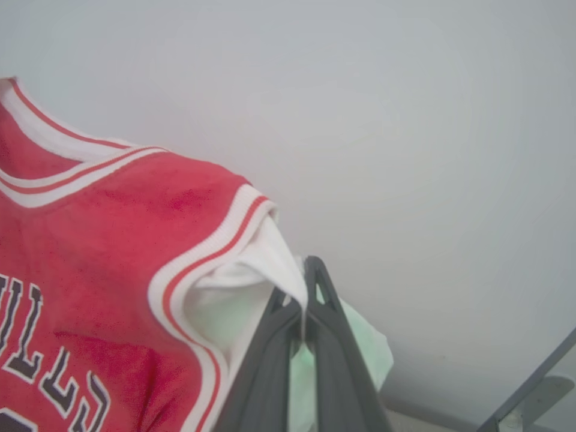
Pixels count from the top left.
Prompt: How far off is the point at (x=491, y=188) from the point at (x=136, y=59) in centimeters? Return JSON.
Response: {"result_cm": 34.5}

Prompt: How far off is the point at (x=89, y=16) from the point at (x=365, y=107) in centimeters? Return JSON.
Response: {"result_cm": 26.6}

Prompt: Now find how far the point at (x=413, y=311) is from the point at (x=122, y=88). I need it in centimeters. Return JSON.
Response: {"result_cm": 40.1}

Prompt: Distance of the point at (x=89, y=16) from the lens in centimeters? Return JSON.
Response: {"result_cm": 26.9}

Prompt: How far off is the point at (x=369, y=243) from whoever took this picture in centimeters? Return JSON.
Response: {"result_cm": 31.6}

